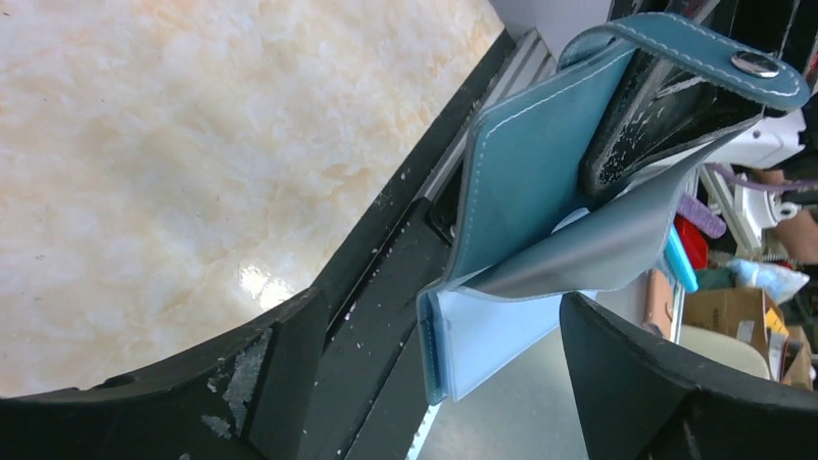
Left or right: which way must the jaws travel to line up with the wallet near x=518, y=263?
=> right
